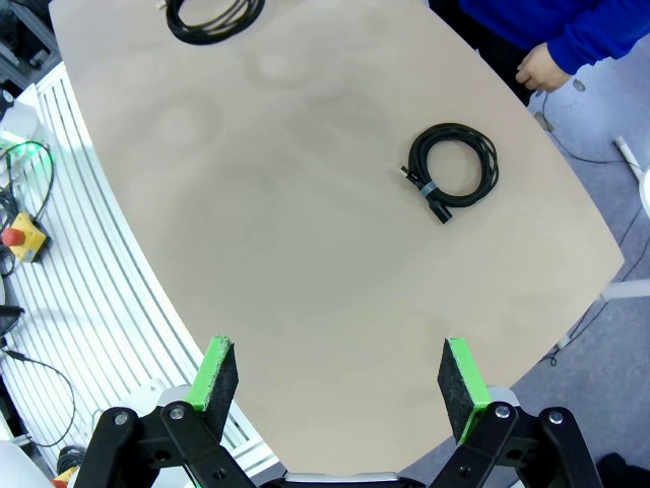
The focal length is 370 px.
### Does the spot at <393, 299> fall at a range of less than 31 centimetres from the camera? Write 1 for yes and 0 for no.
0

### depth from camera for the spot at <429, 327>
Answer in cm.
45.1 centimetres.

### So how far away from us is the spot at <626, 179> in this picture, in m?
1.401 metres.

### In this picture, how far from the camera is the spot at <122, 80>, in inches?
20.0 inches.

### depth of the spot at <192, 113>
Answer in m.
0.496 metres.

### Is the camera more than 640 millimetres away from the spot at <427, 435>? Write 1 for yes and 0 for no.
0

